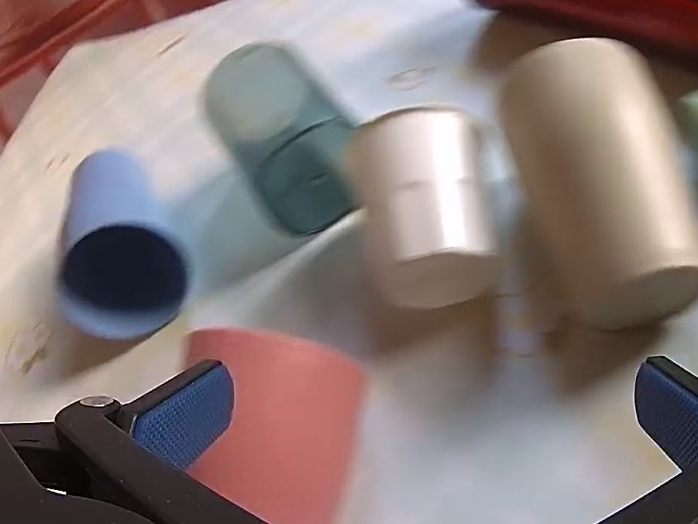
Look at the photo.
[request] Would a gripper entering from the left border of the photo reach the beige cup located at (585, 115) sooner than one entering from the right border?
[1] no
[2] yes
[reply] [1] no
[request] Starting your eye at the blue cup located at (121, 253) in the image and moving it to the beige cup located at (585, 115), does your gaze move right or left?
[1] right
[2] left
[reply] [1] right
